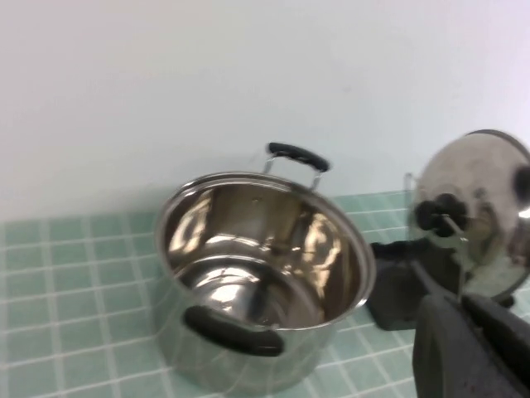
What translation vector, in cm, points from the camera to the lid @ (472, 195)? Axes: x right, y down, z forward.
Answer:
[24.6, -1.2, 58.9]
